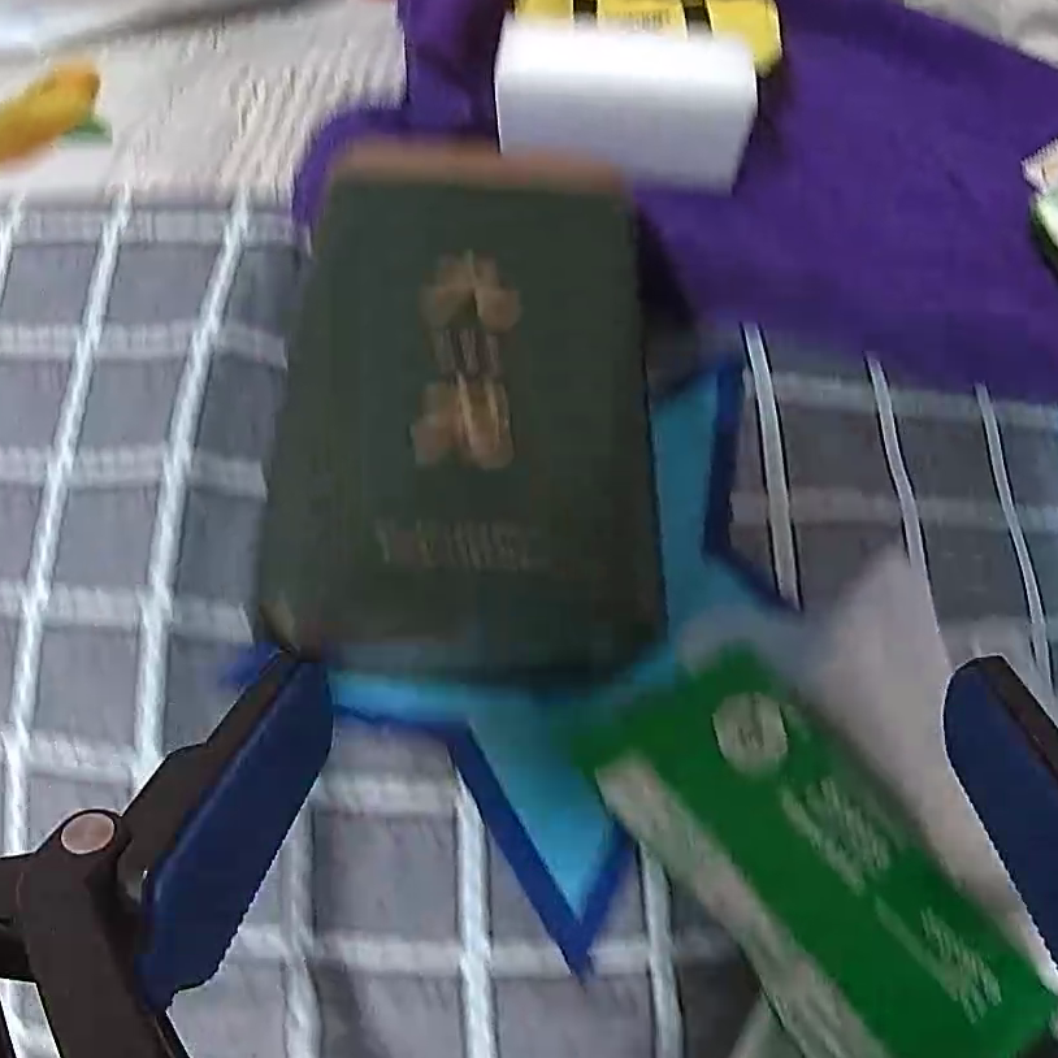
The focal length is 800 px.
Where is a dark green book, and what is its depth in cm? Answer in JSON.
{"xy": [462, 458], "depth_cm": 14.8}
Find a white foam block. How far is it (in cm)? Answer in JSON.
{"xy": [657, 105], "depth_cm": 23.3}
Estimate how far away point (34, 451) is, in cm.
18.2
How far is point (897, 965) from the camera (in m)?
0.14
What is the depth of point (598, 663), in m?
0.17
